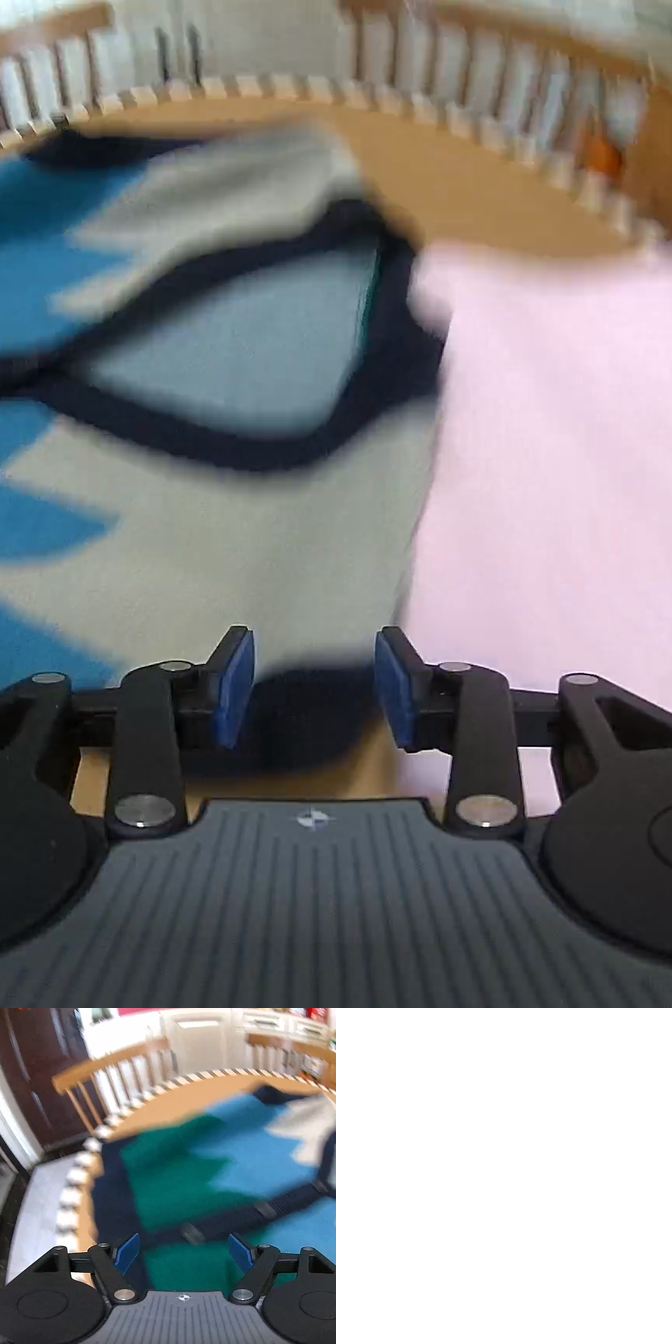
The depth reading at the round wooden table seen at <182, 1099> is 51 centimeters.
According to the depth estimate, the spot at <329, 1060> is 55 centimeters from the camera.
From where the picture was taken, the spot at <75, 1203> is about 31 centimeters away.
